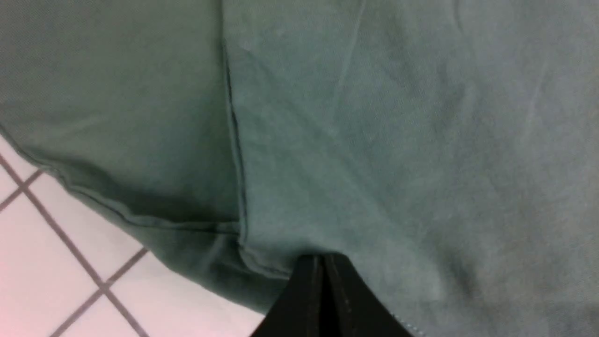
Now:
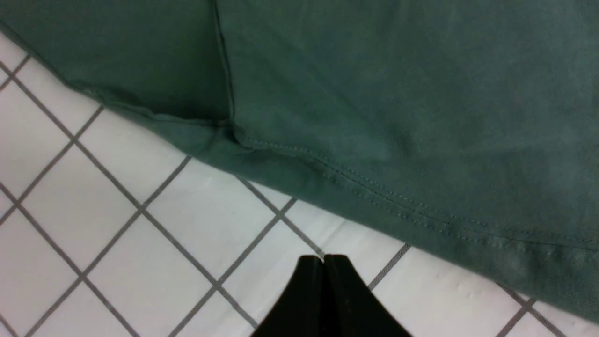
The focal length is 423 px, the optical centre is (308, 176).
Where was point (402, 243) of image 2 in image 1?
out of view
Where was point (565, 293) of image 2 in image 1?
out of view
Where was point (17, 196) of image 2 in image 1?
out of view
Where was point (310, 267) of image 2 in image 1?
on the gripper
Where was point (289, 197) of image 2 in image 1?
hidden
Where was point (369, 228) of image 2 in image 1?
out of view
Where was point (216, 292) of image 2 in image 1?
out of view
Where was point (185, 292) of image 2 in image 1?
out of view
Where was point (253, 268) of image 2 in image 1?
out of view
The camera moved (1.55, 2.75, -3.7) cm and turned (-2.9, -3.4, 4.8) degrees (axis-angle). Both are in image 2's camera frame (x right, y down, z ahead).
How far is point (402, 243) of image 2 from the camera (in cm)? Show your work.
In image 1: out of view, so can't triangulate
Depth: about 18.8 cm
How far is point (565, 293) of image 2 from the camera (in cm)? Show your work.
In image 1: out of view, so can't triangulate
Depth: about 17.0 cm
